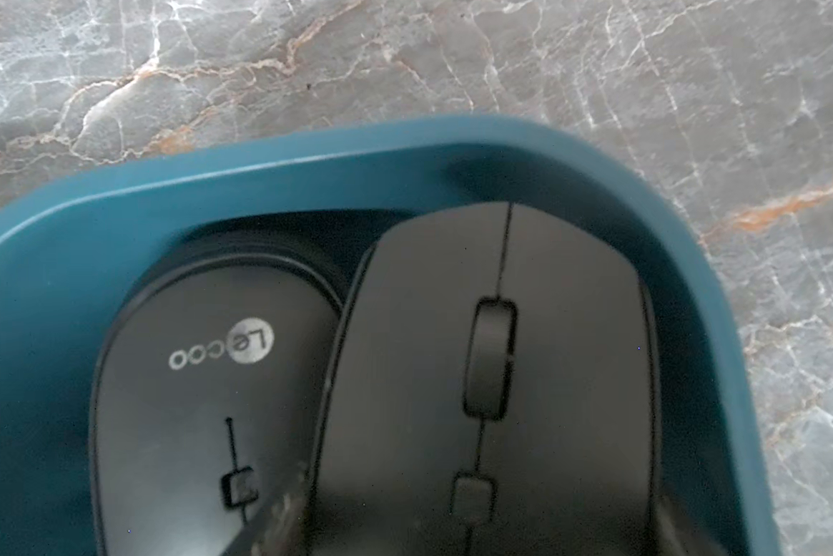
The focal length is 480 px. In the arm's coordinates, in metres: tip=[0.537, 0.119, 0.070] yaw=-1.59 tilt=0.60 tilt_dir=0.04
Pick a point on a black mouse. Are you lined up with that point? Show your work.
Black mouse: pixel (486, 348)
Spot straight below the gripper: (481, 487)
Error right in the picture ~ 0.001 m
Error up in the picture ~ 0.027 m
Picture right, in the arm's axes = (cos(yaw), sin(yaw)) = (cos(-1.59), sin(-1.59)) = (-0.019, -1.000)
Picture up, in the arm's axes = (-sin(yaw), cos(yaw)) = (1.000, -0.019)
Move = error right * picture right + error up * picture up = 0.001 * (-0.019, -1.000) + 0.027 * (1.000, -0.019) = (0.027, -0.002) m
Goal = tip + move = (0.537, 0.119) + (0.027, -0.002) = (0.564, 0.117) m
Distance to move = sqrt(0.027**2 + (-0.002)**2) = 0.027 m
Lined up (within 0.02 m)? 0.027 >= 0.02, so no
